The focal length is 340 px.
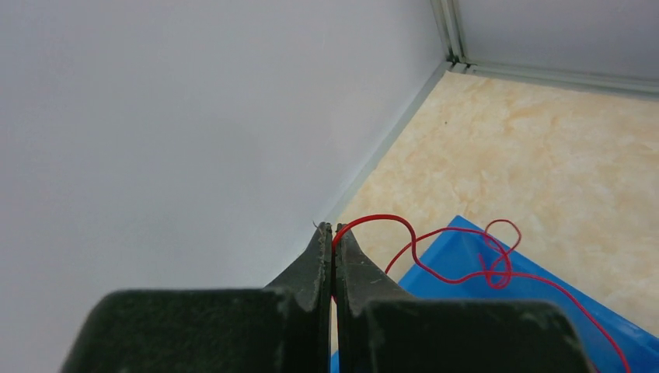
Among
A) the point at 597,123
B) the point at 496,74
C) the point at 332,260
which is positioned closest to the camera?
the point at 332,260

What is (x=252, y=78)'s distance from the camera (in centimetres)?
41.3

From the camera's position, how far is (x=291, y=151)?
494 millimetres

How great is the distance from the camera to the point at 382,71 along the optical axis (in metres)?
0.559

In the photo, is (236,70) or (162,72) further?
(236,70)

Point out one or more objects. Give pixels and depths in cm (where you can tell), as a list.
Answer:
- bin (455, 260): 36.0 cm
- thin red cable (458, 241)

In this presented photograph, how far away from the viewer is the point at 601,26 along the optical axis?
0.461 metres

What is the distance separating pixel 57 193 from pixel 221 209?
0.176m

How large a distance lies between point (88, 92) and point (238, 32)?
0.545ft

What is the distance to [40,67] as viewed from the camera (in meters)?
0.282

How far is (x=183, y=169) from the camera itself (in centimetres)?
39.5

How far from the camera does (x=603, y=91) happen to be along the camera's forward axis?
0.463 m

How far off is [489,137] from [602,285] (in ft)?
0.796

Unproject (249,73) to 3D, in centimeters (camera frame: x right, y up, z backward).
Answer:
(-10.4, 13.8, -40.8)

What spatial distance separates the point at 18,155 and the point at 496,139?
1.837 ft

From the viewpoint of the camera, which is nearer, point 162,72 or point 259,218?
point 162,72

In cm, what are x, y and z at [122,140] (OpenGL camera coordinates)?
(-21.8, 4.8, -34.2)

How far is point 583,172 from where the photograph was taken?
0.418 meters
